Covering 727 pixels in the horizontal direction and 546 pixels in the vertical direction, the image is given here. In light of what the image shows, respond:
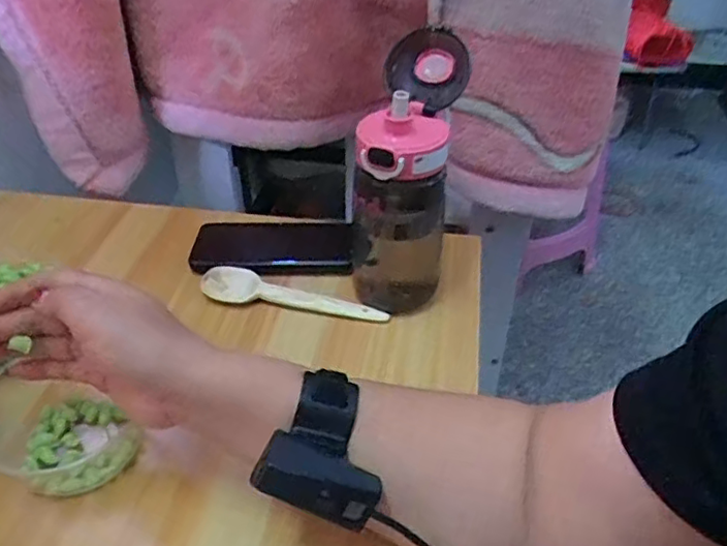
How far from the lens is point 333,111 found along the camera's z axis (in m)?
0.735

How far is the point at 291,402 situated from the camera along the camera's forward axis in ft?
1.268

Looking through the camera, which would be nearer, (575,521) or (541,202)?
(575,521)

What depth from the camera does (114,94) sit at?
73.6 cm

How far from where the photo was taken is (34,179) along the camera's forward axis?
0.866m

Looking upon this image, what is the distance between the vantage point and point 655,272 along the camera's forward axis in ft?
5.295

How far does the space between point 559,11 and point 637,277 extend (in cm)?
111.3

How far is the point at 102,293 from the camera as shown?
39.8 centimetres

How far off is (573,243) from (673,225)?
0.373 meters

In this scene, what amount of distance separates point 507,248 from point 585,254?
0.745 ft

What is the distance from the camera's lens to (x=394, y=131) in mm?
505

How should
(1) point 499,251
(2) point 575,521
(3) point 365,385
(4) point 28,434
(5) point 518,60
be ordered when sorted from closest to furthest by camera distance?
(2) point 575,521 → (3) point 365,385 → (4) point 28,434 → (5) point 518,60 → (1) point 499,251

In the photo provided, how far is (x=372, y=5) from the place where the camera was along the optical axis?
0.695 meters

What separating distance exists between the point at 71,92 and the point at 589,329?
4.001ft

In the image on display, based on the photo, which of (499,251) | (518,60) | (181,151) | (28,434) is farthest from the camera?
(499,251)

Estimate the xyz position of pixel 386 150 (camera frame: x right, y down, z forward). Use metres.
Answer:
(0.018, -0.095, 0.495)

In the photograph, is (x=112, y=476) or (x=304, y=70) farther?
(x=304, y=70)

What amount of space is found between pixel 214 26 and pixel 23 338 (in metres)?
0.430

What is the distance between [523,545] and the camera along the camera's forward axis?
381mm

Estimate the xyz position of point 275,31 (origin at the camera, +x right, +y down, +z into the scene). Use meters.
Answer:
(-0.095, -0.259, 0.687)

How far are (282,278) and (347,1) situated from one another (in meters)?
0.307

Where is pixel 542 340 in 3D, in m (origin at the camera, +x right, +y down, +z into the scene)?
(0.418, 0.158, 1.488)

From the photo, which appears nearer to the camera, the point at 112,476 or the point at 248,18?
the point at 112,476
